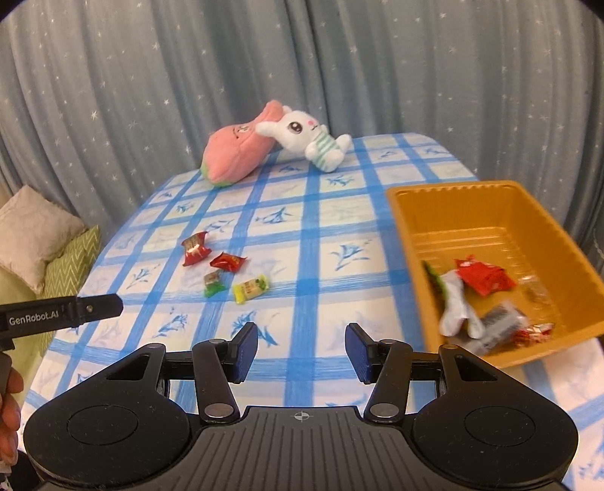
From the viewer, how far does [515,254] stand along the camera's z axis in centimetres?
30.3

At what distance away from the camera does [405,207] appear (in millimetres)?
360

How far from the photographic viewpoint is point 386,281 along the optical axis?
1.068 feet

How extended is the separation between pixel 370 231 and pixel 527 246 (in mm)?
231

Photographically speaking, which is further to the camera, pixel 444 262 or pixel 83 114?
pixel 83 114

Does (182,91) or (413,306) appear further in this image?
(182,91)

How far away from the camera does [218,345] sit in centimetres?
9.6

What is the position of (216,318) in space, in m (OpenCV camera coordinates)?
(-0.104, 0.069, 0.335)

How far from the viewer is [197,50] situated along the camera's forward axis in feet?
1.99

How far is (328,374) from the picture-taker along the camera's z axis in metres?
0.25

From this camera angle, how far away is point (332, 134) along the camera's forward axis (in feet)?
2.57

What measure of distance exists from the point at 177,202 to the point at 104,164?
0.50 metres

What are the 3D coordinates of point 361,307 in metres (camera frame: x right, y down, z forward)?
(0.067, 0.050, 0.305)

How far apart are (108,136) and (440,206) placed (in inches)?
40.19

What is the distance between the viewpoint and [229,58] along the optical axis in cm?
67.2

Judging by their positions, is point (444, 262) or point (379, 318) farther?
point (444, 262)

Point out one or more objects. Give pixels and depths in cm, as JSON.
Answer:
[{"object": "white wrapper", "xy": [458, 308], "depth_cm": 23.0}, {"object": "orange tray", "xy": [472, 211], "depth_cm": 34.6}, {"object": "white rabbit plush", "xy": [313, 141], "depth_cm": 53.5}, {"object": "pink plush", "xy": [236, 153], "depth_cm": 56.1}, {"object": "large red packet", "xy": [195, 249], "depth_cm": 42.0}]

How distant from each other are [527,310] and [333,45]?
743 mm
